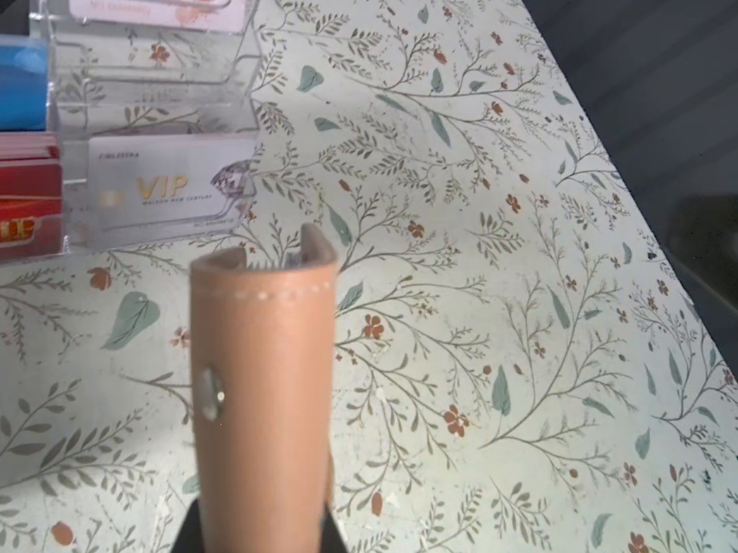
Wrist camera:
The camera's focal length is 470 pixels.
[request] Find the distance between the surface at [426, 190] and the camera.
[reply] approximately 0.393 meters
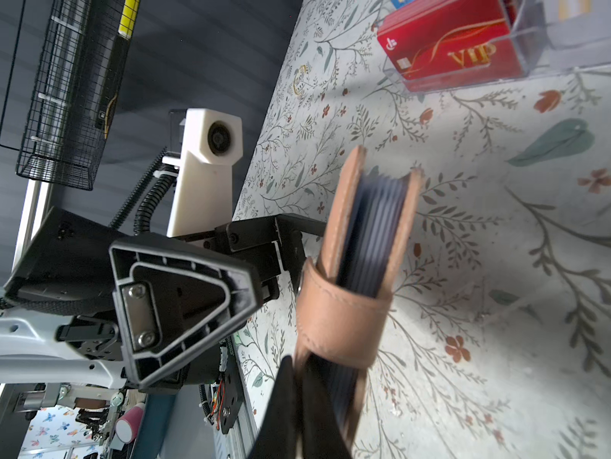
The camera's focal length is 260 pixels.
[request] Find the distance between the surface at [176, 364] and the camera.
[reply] approximately 0.112 meters
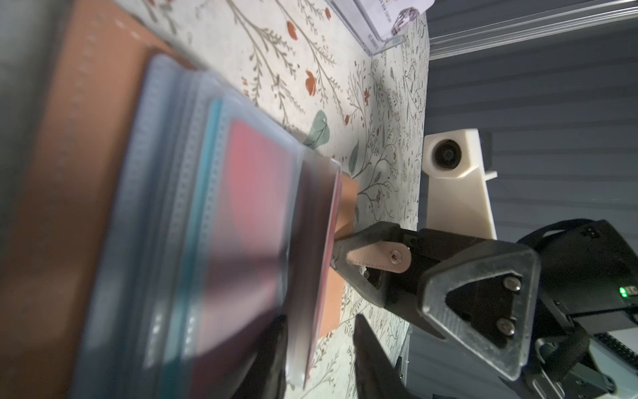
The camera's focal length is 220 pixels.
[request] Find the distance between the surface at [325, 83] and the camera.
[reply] approximately 0.140 meters
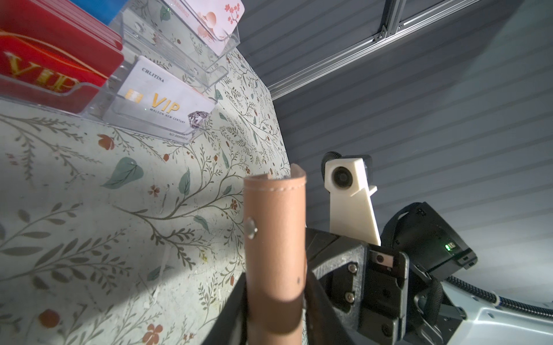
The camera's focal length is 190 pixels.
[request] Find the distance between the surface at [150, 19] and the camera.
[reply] approximately 0.153 meters
